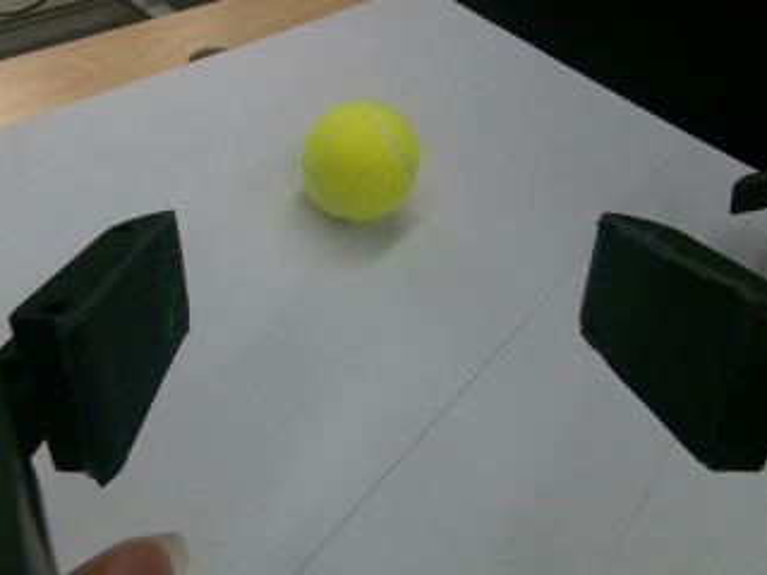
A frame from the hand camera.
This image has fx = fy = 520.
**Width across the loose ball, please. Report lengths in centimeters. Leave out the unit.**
6.4

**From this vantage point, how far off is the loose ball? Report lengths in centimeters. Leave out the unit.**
26.8

